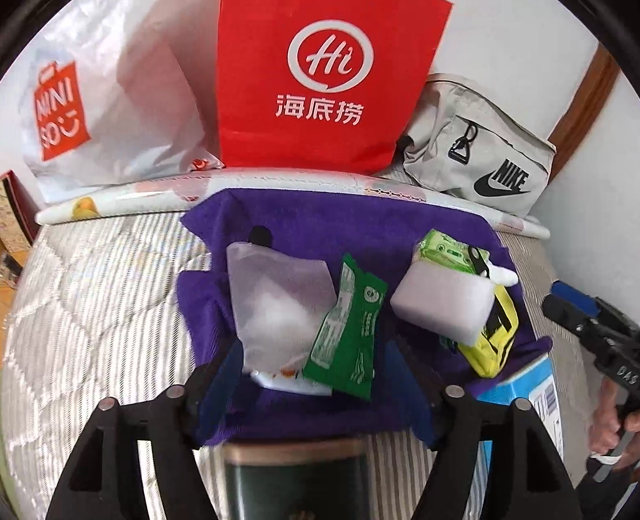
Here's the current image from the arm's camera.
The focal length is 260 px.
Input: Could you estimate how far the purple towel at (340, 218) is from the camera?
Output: About 0.259 m.
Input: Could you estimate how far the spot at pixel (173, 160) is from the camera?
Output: About 0.230 m.
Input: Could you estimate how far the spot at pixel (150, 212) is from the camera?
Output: About 0.229 m.
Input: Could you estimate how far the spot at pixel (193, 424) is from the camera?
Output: About 0.059 m.
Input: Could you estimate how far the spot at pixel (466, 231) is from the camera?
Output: About 0.293 m.
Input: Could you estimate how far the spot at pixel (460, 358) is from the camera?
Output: About 0.203 m.
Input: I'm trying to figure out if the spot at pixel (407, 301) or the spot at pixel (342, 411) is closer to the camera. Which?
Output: The spot at pixel (342, 411), I think.
